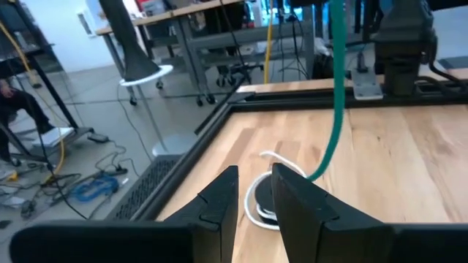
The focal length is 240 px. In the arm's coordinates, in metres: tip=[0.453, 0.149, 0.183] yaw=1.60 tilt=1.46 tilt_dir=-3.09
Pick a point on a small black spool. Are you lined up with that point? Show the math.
Small black spool: pixel (264, 193)
Going straight down, the gripper lands: below the image
Error right in the image ≈ -0.006 m
Error up in the image ≈ 0.145 m
Image right, in the arm's axes = (cos(yaw), sin(yaw)) = (cos(1.60), sin(1.60)) = (-0.029, 1.000)
Image up, in the arm's axes = (-sin(yaw), cos(yaw)) = (-1.000, -0.029)
Move = error right × image right + error up × image up = -0.006 × (-0.029, 1.000) + 0.145 × (-1.000, -0.029) = (-0.145, -0.010) m
Target = tip + move = (0.453, 0.149) + (-0.145, -0.010) = (0.308, 0.139) m
Distance to move = √((-0.145)² + (-0.010)²) = 0.145 m
Lined up (within 0.02 m)? 0.145 ≥ 0.02, so no
